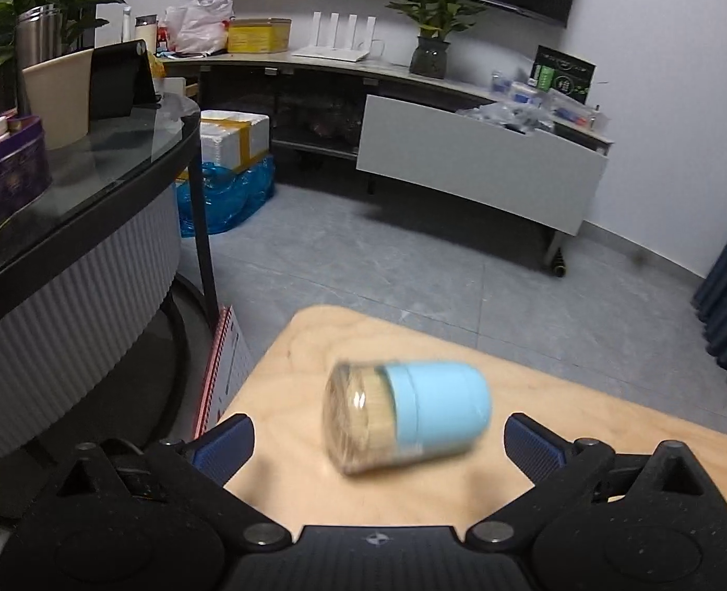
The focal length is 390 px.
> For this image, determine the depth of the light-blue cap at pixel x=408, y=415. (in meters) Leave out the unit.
0.153
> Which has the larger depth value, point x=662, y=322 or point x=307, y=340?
point x=662, y=322
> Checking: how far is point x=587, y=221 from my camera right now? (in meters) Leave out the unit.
1.270
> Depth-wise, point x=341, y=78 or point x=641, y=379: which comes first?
point x=641, y=379
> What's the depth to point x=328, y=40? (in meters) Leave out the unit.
1.106
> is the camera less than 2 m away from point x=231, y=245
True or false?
True
